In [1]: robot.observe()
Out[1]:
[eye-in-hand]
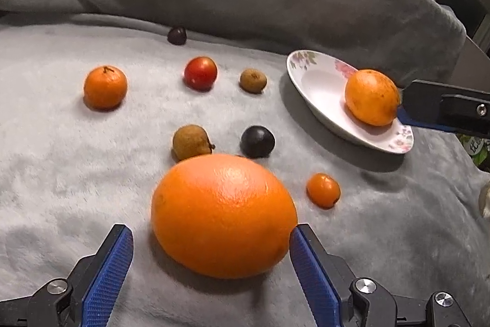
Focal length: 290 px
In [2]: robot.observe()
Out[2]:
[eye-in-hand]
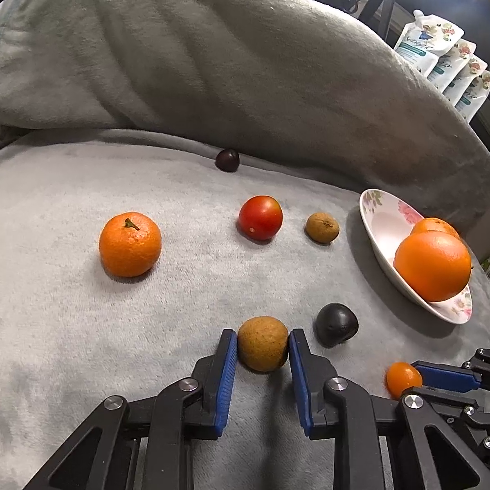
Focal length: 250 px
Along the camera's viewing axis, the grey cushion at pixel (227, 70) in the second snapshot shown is one hundred sixty-five millimetres out.
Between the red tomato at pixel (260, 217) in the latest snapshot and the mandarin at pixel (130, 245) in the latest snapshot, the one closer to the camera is the mandarin.
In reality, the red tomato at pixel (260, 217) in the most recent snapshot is thirty-one millimetres wide.
